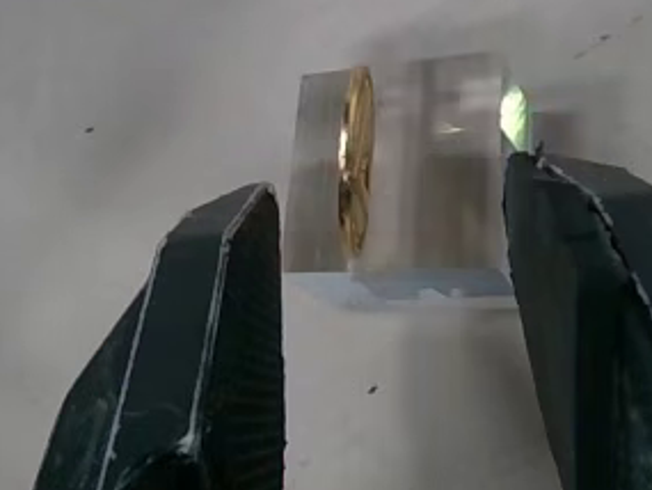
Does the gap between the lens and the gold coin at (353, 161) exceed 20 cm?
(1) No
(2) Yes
1
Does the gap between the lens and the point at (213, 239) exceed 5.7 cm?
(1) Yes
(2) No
1
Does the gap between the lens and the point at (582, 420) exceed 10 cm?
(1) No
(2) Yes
1
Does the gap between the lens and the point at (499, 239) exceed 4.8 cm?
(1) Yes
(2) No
1
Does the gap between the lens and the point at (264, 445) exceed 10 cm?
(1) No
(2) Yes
1
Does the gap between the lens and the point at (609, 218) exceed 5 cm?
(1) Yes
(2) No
1
